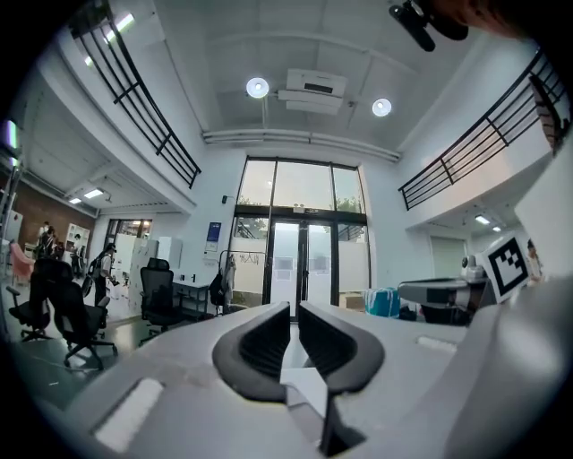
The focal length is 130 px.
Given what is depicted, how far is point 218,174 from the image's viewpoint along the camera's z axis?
121.96 inches

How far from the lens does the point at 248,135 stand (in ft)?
10.236

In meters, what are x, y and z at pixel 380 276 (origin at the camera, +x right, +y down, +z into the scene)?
(2.040, 0.966, 2.651)

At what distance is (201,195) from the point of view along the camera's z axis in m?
2.912

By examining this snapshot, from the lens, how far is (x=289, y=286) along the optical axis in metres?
2.794

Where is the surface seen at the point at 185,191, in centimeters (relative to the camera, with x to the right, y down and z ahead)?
(-221.9, -90.8, 240.2)

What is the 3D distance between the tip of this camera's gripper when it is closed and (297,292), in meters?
2.927

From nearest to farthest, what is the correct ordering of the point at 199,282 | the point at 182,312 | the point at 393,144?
the point at 182,312 < the point at 199,282 < the point at 393,144

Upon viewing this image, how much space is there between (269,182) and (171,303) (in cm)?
328.8

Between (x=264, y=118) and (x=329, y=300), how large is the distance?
4736 mm

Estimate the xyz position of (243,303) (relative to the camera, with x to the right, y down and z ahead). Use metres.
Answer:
(-1.003, 1.501, 2.641)

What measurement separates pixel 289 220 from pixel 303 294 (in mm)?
1685

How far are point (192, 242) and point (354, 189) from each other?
170.95 inches

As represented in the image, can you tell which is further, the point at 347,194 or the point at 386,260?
the point at 347,194

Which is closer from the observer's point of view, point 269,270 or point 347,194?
point 269,270

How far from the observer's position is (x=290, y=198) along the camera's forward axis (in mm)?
3297

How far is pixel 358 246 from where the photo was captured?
122.46 inches

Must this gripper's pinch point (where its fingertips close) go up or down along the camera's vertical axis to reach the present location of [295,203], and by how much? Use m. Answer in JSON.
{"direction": "up", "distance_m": 0.781}

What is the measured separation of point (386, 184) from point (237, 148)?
4.377 metres

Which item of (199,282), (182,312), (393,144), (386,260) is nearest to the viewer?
(182,312)

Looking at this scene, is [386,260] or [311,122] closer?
[386,260]

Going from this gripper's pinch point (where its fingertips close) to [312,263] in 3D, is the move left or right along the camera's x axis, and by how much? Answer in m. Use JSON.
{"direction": "right", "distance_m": 0.488}

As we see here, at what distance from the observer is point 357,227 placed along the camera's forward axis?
127.47 inches

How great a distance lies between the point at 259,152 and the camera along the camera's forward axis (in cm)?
347.4

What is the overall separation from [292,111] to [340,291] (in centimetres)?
473.6

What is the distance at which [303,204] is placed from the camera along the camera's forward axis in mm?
3267

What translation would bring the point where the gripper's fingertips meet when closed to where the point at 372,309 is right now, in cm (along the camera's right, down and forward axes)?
(128.3, 112.6, 163.3)
